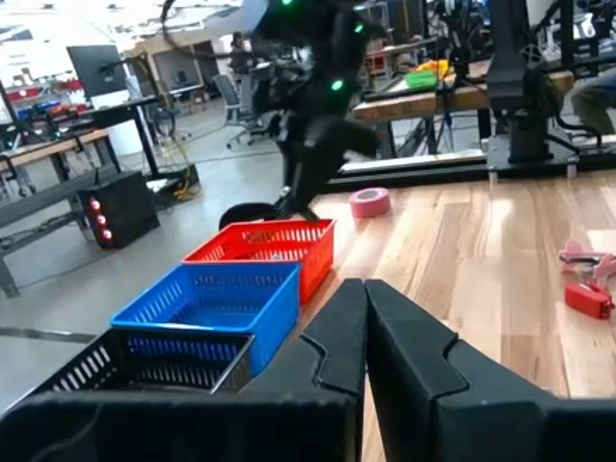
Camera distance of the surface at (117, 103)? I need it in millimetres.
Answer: 3737mm.
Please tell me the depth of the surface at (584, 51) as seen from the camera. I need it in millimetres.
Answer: 1870mm.
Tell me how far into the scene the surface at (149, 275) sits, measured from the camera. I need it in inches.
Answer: 114.7in.
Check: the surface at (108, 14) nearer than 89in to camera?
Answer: No.
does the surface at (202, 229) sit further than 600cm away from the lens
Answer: No.
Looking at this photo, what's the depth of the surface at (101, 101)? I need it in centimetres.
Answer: 370.3cm.
